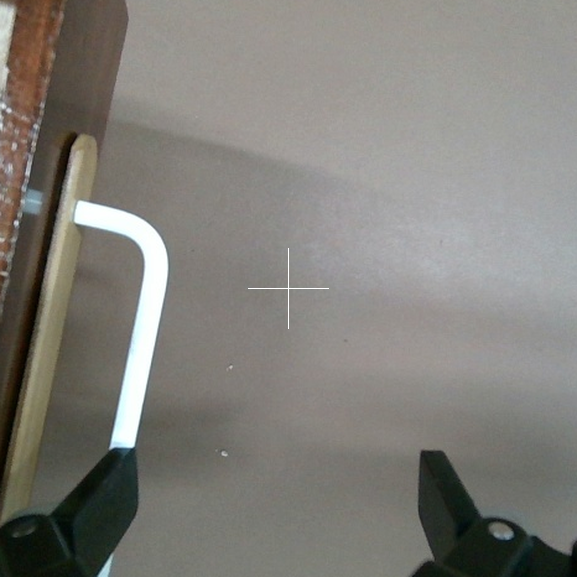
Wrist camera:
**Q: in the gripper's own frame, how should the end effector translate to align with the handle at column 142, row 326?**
left: 3.8 centimeters / up: 5.5 centimeters

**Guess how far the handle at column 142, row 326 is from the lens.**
approx. 13.9 centimeters

